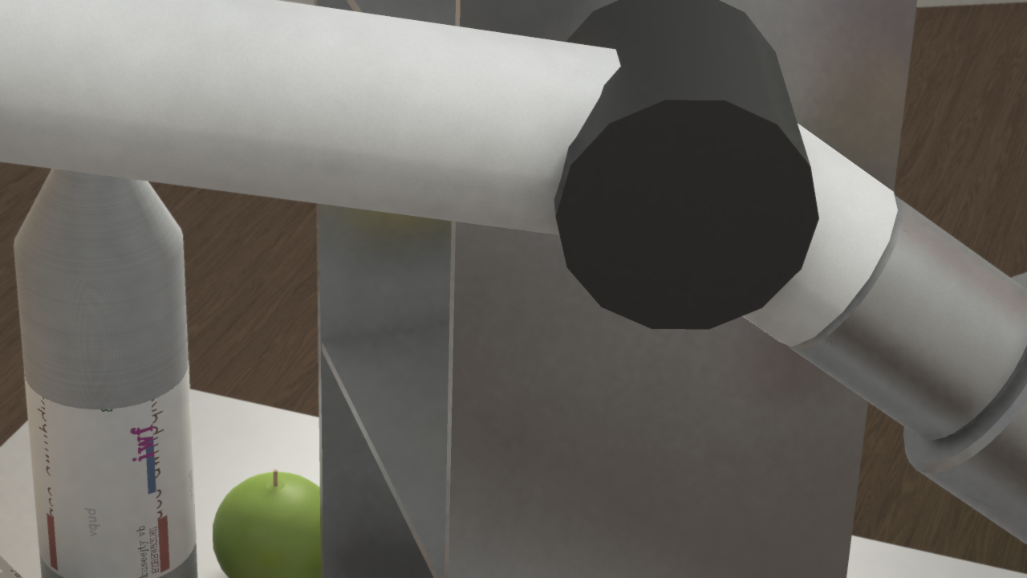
Input: Is the surface at column 691, row 113 at a shallower depth than the bottle at pixel column 107, row 380? Format: JSON
Output: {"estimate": true}
Input: Distance of the surface at column 679, row 548 from the lens in mm? Roughly is fine. Format: JSON
Output: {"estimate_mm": 1027}
Input: between the surface at column 667, row 577 and the surface at column 372, row 480 which is further from camera
Format: JSON
Output: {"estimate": "surface at column 372, row 480"}
Input: Tell me if the surface at column 269, row 534 is farther away than the surface at column 650, row 177. Format: JSON
Output: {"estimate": true}
Input: What is the Euclidean distance between the surface at column 650, row 177 and the bottle at pixel column 107, row 380 in mm? Roughly is fine. Format: JSON
Output: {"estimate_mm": 551}
